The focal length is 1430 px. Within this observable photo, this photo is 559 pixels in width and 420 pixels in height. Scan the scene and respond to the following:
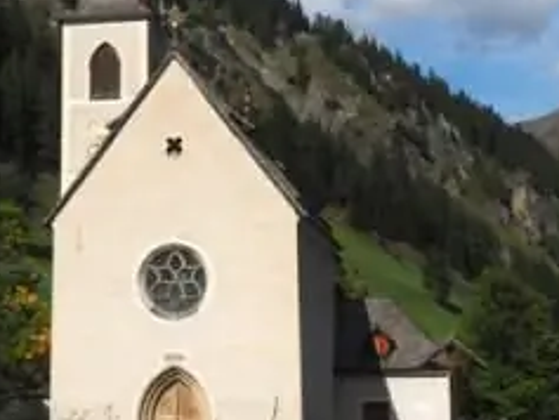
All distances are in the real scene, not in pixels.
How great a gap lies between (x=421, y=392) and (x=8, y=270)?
26.5 metres

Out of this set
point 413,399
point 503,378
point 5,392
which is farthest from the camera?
point 503,378

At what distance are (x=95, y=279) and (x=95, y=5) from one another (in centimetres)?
955

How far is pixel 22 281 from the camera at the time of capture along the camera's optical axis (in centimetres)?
5803

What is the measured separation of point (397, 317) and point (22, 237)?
2613cm

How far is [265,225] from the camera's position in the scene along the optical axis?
36.6 metres

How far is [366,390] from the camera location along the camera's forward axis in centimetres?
4241

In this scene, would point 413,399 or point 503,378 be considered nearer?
point 413,399

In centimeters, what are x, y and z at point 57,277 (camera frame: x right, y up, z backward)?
(-584, -177, -3777)

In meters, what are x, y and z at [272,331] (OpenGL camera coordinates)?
(-0.18, -3.05, -36.04)

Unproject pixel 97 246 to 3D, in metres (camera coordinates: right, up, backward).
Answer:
(-4.78, -0.96, -37.73)

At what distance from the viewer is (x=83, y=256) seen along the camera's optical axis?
37762mm

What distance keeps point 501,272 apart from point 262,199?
129 ft

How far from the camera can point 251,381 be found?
35999 mm

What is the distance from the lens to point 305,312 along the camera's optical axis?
3722 cm

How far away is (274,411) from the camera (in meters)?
35.6

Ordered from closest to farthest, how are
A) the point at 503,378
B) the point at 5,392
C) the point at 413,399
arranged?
the point at 5,392, the point at 413,399, the point at 503,378

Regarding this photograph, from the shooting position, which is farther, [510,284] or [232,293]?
[510,284]

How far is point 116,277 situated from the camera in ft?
123

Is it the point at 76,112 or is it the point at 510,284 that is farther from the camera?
the point at 510,284

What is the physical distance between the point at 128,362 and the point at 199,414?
228cm

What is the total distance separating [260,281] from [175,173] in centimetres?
370

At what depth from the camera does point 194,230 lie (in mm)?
36947
